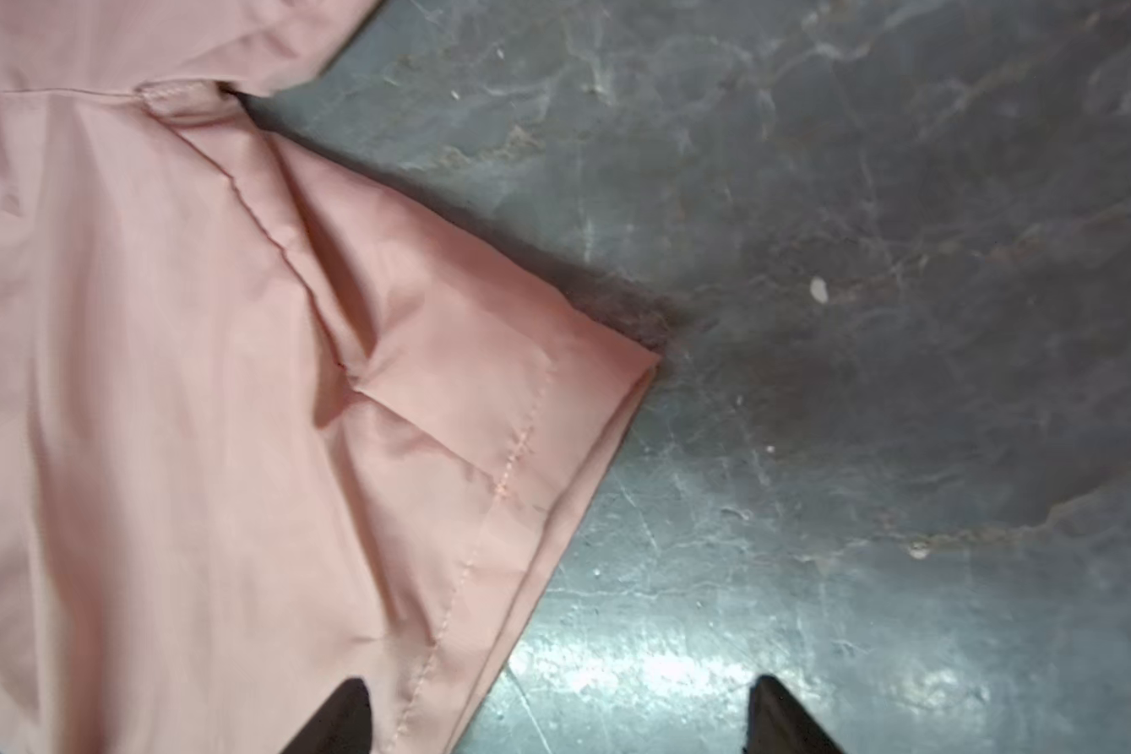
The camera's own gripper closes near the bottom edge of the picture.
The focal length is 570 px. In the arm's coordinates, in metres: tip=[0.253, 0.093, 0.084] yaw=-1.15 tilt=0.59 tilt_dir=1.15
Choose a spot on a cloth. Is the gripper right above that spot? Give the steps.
Cloth: at (196, 435)
Going straight down, the gripper lands at: (652, 566)
Offset right in the image ≈ -0.161 m
Offset up in the image ≈ 0.032 m
Image right, in the arm's axes = (cos(yaw), sin(yaw)) = (cos(-1.15), sin(-1.15)) = (0.408, -0.913)
Image up, in the arm's axes = (-sin(yaw), cos(yaw)) = (0.913, 0.408)
Move = offset right × image right + offset up × image up = -0.161 × (0.408, -0.913) + 0.032 × (0.913, 0.408) = (-0.036, 0.160) m
New position = tip + move = (0.253, 0.093) + (-0.036, 0.160) = (0.217, 0.253) m
Length of the move = √((-0.036)² + 0.160²) = 0.164 m
Lined up (within 0.02 m)? 0.164 ≥ 0.02, so no
